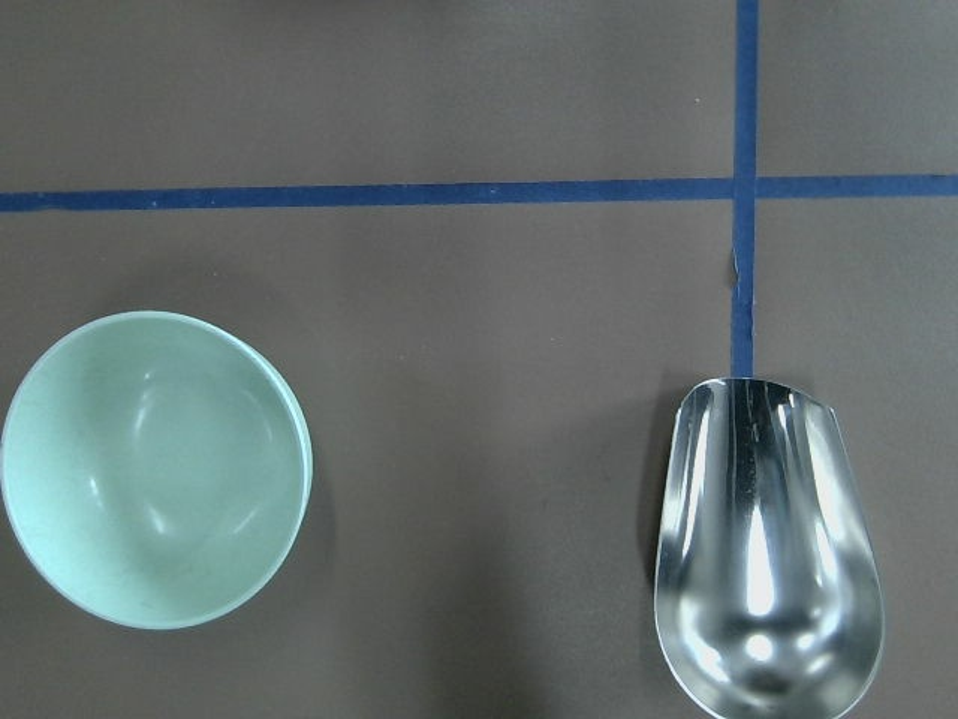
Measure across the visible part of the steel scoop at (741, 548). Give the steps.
Actual span ≈ 9.5 cm
Opposite edges: (657, 548), (871, 548)
Span in the image = 871 - 657 = 214 px
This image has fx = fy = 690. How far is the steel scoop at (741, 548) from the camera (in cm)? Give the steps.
Distance = focal length * actual span / span in the image = 690 * 9.5 / 214 = 30.6 cm
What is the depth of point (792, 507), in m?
0.306
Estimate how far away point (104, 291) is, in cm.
35.0
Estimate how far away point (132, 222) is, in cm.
34.7
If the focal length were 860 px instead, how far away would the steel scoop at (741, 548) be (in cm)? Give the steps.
Distance = focal length * actual span / span in the image = 860 * 9.5 / 214 = 38.2 cm
